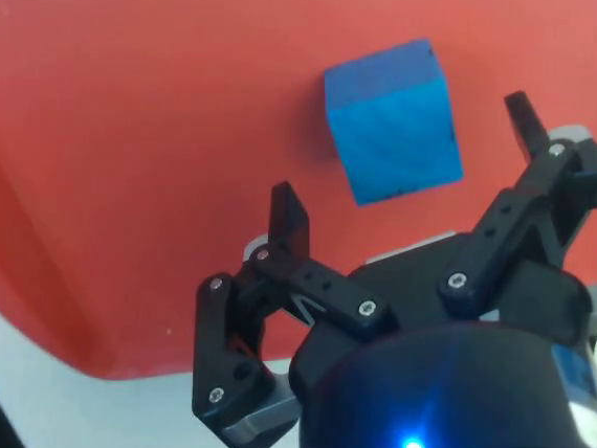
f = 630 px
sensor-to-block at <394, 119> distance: 24.7 cm
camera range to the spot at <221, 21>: 28.8 cm
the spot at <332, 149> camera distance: 32.3 cm
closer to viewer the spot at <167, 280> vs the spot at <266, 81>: the spot at <266, 81>
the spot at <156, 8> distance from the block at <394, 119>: 11.9 cm
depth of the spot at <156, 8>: 28.5 cm
